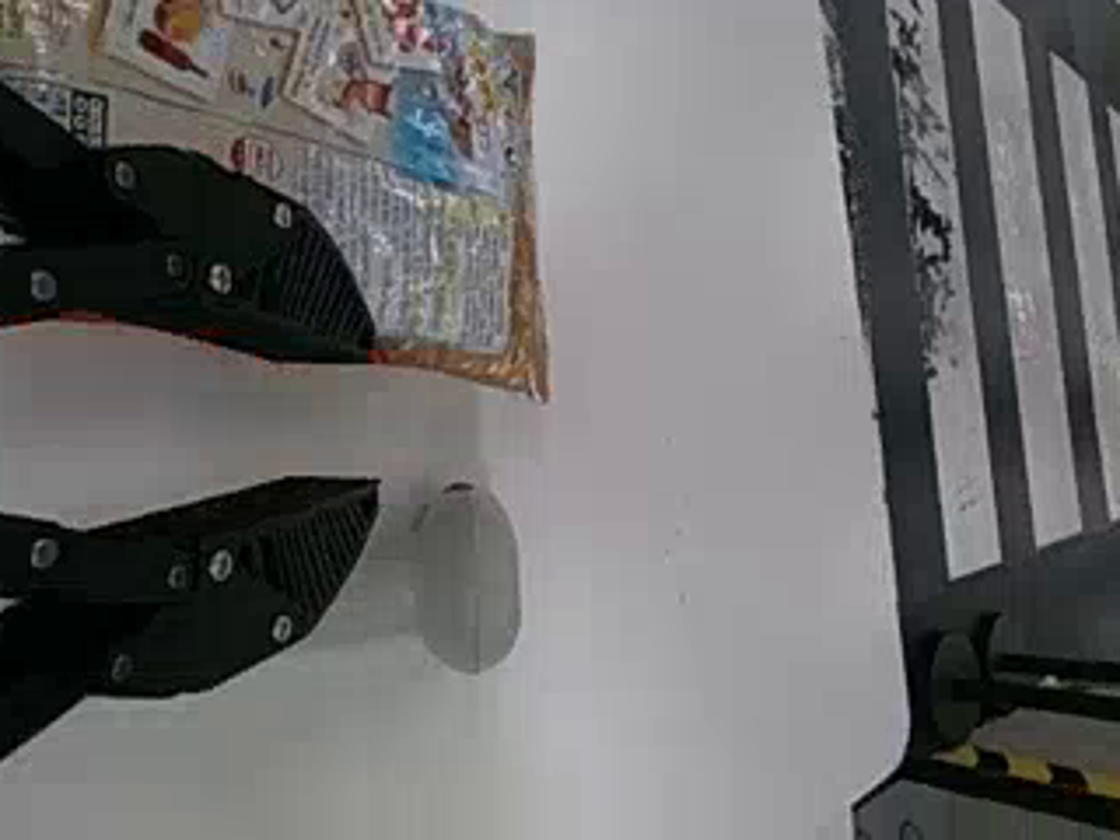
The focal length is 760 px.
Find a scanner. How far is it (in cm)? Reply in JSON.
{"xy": [470, 579], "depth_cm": 25.4}
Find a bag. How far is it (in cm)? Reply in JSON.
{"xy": [442, 264], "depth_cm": 28.9}
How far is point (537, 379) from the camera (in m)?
0.334
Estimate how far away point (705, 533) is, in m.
0.442
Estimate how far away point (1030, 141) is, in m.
3.274
